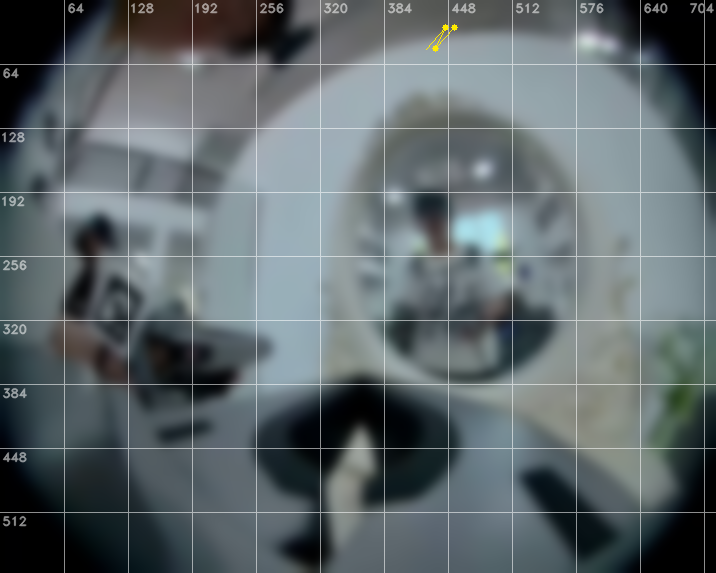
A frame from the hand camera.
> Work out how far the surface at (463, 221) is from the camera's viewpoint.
28.4 cm
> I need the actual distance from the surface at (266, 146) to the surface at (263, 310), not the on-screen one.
140.7 cm
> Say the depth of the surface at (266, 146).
108.8 cm
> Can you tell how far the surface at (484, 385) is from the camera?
22.0 cm
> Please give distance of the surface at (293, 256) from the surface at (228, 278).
47.6 cm
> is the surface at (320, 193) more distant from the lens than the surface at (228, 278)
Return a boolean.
False
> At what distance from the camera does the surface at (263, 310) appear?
76.2 cm
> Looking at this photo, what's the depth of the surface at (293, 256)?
61.5 cm
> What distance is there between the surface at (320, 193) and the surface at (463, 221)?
46.2 cm
